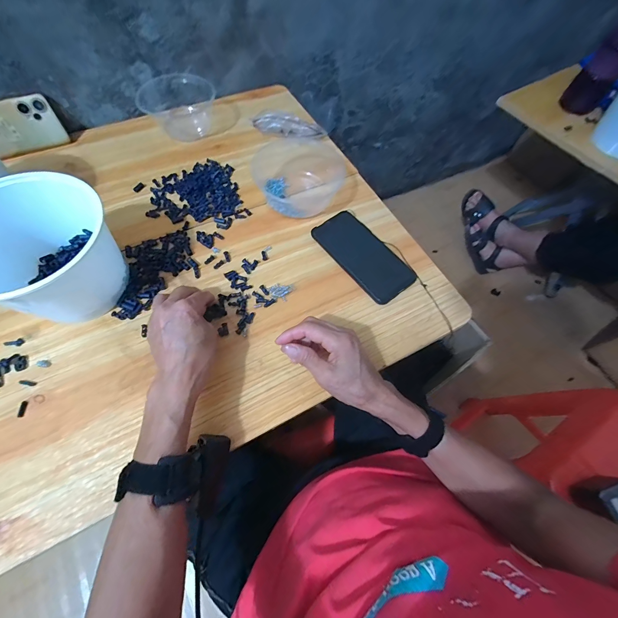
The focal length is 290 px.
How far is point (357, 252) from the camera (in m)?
0.44
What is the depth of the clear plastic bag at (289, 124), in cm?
55.7
